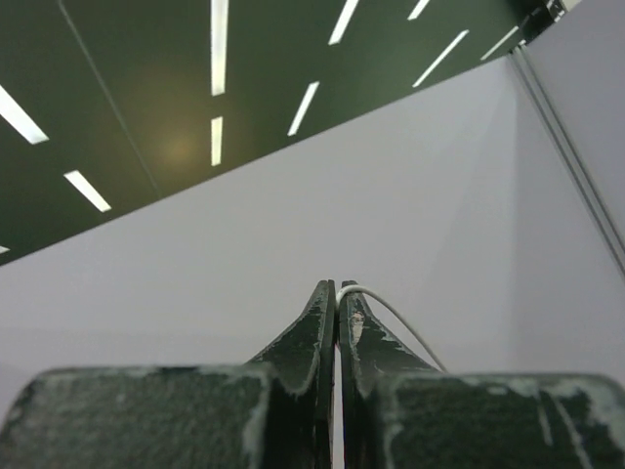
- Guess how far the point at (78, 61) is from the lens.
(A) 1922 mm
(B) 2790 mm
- A
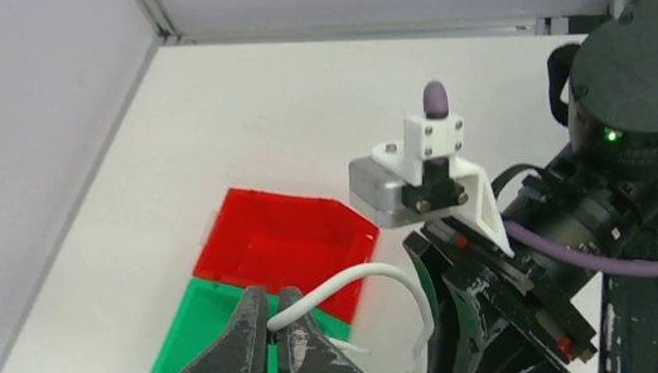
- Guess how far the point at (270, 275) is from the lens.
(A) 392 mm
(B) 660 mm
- B
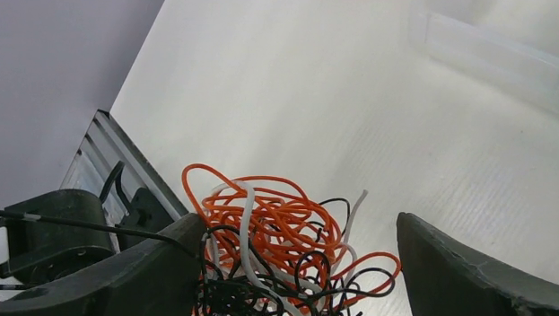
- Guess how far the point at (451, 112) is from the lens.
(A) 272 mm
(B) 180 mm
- A
